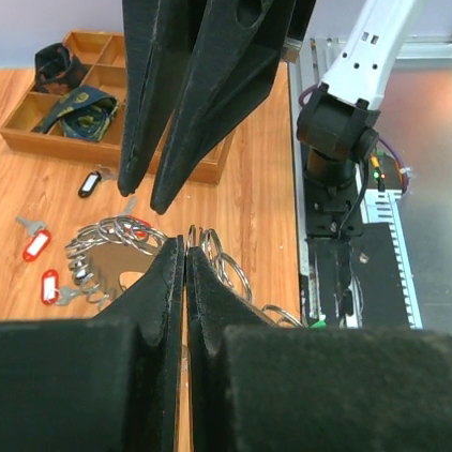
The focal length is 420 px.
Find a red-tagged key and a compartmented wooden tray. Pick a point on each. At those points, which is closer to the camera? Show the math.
Red-tagged key: pixel (49, 277), depth ≈ 54.0 cm
Compartmented wooden tray: pixel (100, 50), depth ≈ 78.6 cm
Comparison: 54.0 < 78.6
Closer to the camera: red-tagged key
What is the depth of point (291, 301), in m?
0.492
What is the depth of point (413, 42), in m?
0.725
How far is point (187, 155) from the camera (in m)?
0.152
